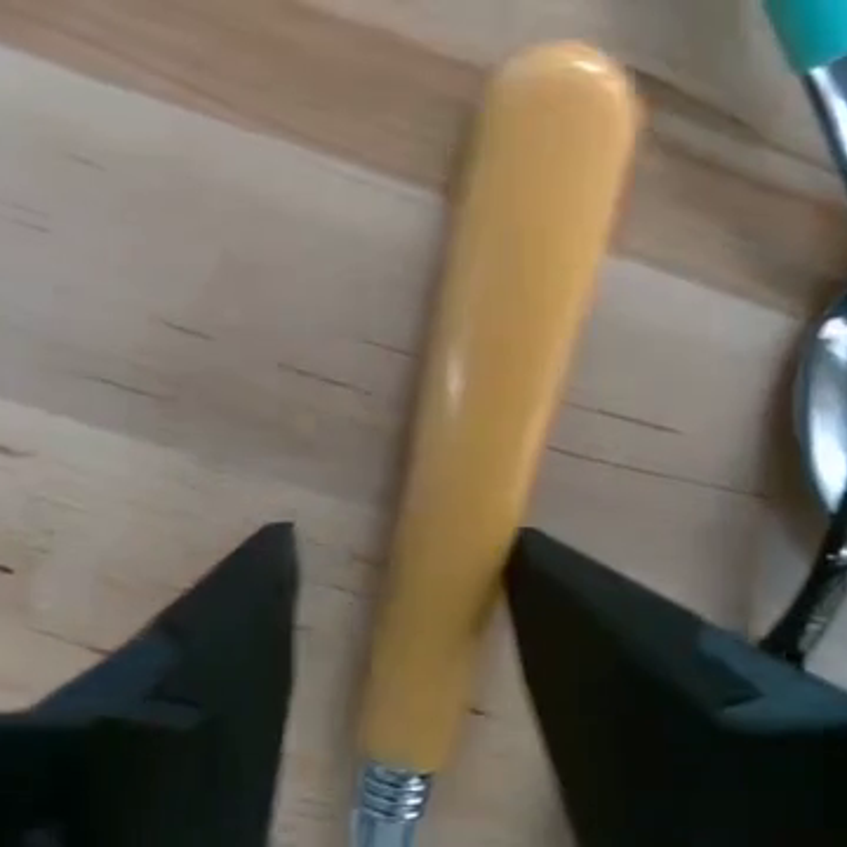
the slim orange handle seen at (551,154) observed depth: 9.0 cm
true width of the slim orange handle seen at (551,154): 1.7 cm
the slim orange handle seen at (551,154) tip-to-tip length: 9.9 cm
